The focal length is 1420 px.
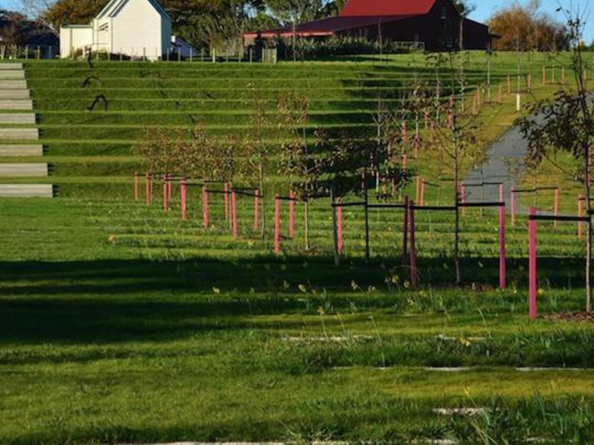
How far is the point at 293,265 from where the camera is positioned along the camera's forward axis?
28.0m

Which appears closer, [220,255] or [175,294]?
[175,294]

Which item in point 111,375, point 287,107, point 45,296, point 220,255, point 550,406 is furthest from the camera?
point 287,107

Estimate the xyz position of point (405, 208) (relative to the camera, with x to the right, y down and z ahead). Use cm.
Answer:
(189, -26, 2475)

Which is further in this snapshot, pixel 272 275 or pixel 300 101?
pixel 300 101

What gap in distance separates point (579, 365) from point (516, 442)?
449cm

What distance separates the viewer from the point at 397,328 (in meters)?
18.2

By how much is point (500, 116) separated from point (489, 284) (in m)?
54.7

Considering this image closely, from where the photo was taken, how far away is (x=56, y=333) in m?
18.4

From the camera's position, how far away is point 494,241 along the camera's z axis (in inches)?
1411

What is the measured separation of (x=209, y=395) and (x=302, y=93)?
65662mm

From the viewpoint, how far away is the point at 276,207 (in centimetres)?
3000

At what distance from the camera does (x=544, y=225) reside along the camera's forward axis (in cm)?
4364

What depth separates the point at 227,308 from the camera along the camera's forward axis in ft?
68.4

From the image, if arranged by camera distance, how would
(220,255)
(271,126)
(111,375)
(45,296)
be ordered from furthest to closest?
(271,126) → (220,255) → (45,296) → (111,375)

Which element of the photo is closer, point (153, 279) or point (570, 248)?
point (153, 279)

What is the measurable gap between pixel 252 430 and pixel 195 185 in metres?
37.7

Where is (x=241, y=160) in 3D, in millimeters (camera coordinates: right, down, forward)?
(-1953, -2180, 50074)

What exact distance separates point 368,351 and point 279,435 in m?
4.29

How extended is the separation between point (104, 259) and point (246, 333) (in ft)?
40.6

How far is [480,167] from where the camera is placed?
207ft

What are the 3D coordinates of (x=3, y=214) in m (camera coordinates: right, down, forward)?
(-9.83, -0.26, 47.19)

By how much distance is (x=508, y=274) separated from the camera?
25.2 m
